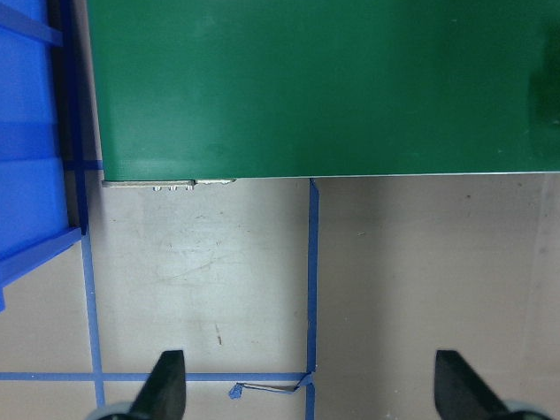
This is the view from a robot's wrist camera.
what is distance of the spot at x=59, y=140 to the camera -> Around 0.411 metres.
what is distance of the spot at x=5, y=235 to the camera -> Around 0.323 metres.
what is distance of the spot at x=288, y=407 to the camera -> Around 0.471 metres.
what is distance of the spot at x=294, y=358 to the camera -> Around 0.461 metres.
